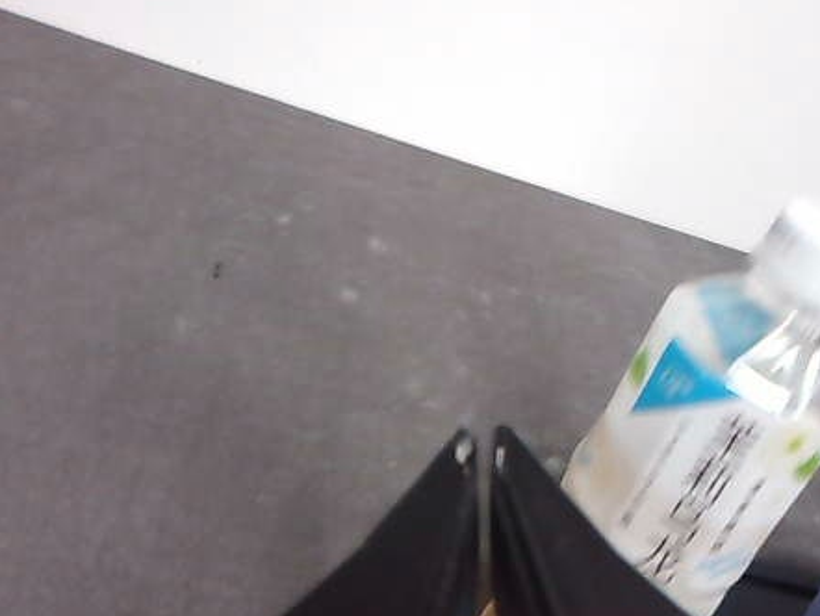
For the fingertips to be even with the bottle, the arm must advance 9.4 centimeters.
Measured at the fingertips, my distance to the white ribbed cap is 13.9 centimeters.
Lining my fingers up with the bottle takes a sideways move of 6.6 centimeters right.
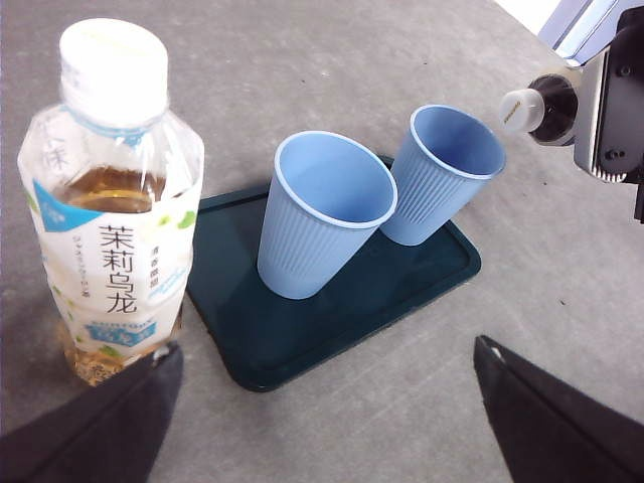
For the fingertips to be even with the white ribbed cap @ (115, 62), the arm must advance 3.9 centimeters.
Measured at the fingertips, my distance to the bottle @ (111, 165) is 9.5 centimeters.
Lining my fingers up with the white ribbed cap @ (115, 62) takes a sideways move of 6.4 centimeters left.
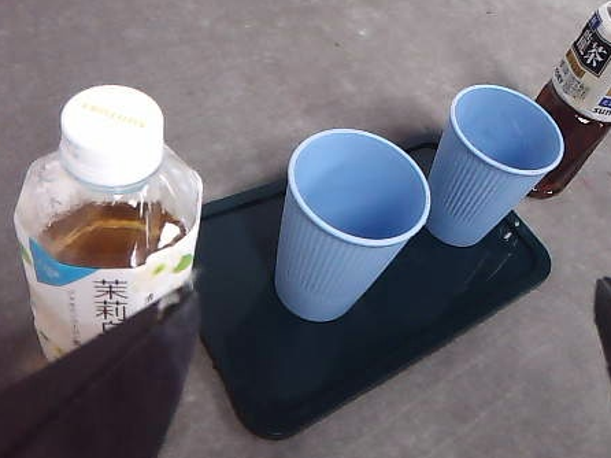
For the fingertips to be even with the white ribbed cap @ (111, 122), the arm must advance 8.3 centimeters.
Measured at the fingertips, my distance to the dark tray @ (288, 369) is 28.3 centimeters.
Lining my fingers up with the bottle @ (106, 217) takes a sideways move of 9.8 centimeters left.
